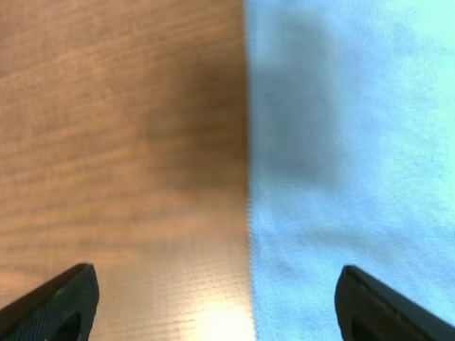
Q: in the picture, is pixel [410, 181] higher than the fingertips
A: yes
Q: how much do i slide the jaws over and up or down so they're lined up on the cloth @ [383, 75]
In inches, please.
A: right 3.7, then up 1.8
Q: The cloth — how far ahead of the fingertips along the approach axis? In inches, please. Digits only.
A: 4.1
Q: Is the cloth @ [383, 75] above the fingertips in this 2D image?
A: yes
